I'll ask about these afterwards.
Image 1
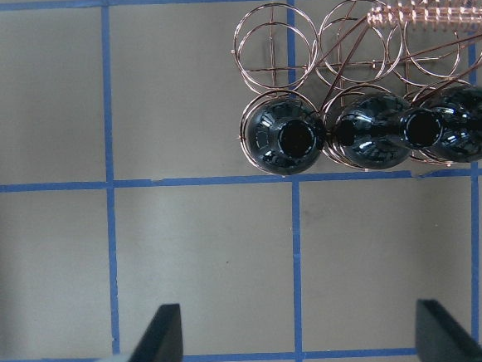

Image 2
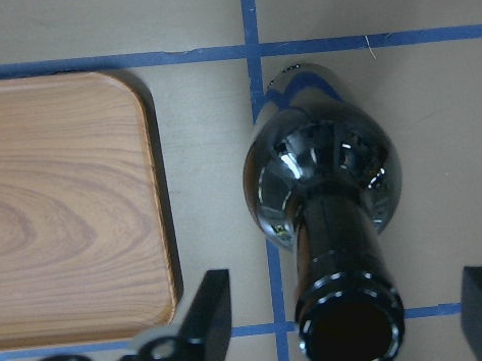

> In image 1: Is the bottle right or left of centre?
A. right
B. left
A. right
